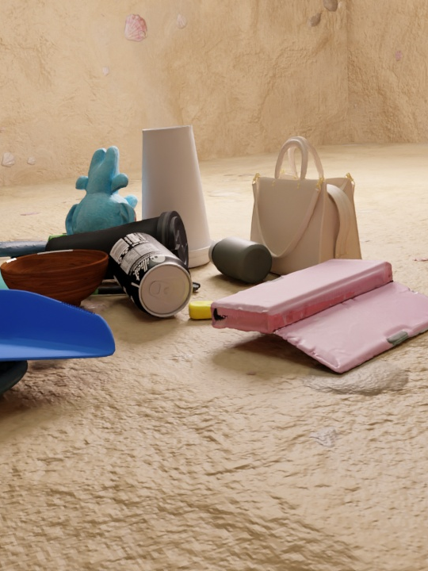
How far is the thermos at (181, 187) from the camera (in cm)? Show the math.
Opposite edges: (166, 127), (189, 267)
True size across the view ≈ 23.2 cm
Apparent size = √((189 − 166)² + (267 − 127)²) = 142 px
Focal length ≈ 730 px
Depth = focal length × true size / apparent size = 730 × 23.2 / 142 = 119.3 cm
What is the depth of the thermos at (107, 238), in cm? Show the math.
Opposite edges: (46, 241), (188, 253)
True size across the view ≈ 21.7 cm
Apparent size = √((188 − 46)² + (253 − 241)²) = 143 px
Depth = focal length × true size / apparent size = 730 × 21.7 / 143 = 110.8 cm
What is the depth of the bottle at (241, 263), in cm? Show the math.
Opposite edges: (209, 257), (272, 257)
True size across the view ≈ 9.2 cm
Apparent size = 272 − 209 = 63 px
Depth = focal length × true size / apparent size = 730 × 9.2 / 63 = 106.6 cm
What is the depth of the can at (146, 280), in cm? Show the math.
Opposite edges: (121, 238), (181, 311)
True size across the view ≈ 12.5 cm
Apparent size = √((181 − 121)² + (311 − 238)²) = 94 px
Depth = focal length × true size / apparent size = 730 × 12.5 / 94 = 97.1 cm
